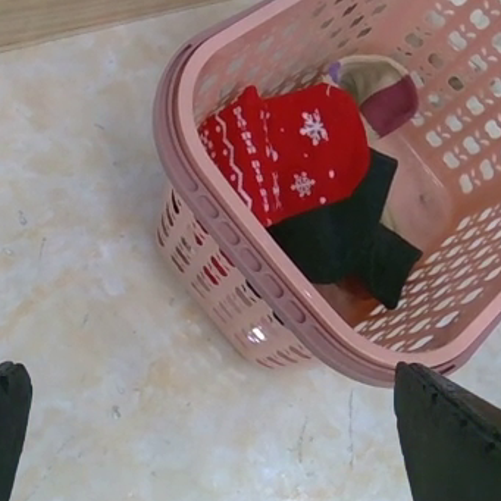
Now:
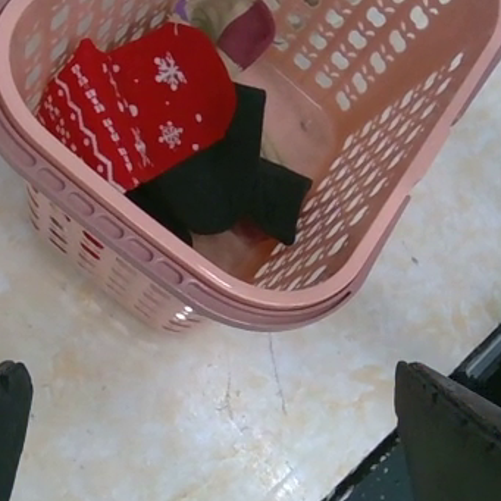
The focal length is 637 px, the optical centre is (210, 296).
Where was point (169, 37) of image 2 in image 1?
[320, 96]
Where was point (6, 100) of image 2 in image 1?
[183, 127]
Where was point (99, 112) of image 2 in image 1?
[250, 153]
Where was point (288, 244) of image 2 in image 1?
[390, 308]
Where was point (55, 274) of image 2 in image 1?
[166, 289]
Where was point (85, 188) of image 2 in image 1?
[235, 219]
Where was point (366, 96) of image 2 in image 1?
[490, 183]
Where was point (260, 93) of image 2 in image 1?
[392, 162]
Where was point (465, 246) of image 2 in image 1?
out of view
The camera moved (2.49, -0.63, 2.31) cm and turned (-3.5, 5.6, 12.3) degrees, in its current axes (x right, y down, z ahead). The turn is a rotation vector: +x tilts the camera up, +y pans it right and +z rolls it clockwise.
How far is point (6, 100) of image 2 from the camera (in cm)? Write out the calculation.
Match in image 1: (183, 127)
Lens distortion: small
Without the rotation = (183, 127) rotated by (3.5, -5.6, -12.3) degrees = (79, 99)
Parallax in x = 79 - 6 = 73 px
Pixels from centre = 79 - 210 = -131 px
Depth = (focal length * move right - pixels from centre * move ahead) / parallax = (637 * 2.49 - (-131) * 2.31) / 73 = (1586.13 - (-302.61)) / 73 = 1888.74 / 73 = 25.9 cm
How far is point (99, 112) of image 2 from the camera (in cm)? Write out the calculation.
Match in image 1: (250, 153)
Lens distortion: small
Without the rotation = (250, 153) rotated by (3.5, -5.6, -12.3) degrees = (152, 113)
Parallax in x = 152 - 99 = 53 px
Pixels from centre = 152 - 210 = -58 px
Depth = (focal length * move right - pixels from centre * move ahead) / parallax = (637 * 2.49 - (-58) * 2.31) / 53 = (1586.13 - (-133.98)) / 53 = 1720.11 / 53 = 32.5 cm
